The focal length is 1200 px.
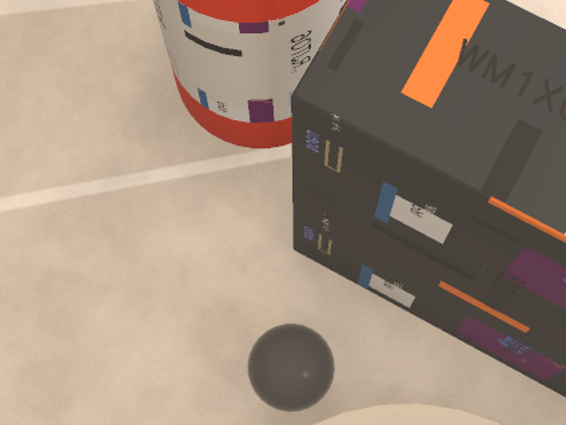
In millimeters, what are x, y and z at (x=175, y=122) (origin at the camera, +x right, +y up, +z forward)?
(-54, 45, 598)

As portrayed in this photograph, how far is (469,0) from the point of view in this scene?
37.7 cm

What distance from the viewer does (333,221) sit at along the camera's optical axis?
1.601 feet

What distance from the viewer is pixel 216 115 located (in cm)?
56.0

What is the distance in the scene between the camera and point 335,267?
568 millimetres

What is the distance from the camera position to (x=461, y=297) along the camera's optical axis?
49.2 centimetres

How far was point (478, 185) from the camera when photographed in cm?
36.2

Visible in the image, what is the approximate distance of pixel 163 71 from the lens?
0.605 m

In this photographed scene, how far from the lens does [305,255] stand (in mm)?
579

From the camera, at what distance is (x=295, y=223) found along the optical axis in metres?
0.528
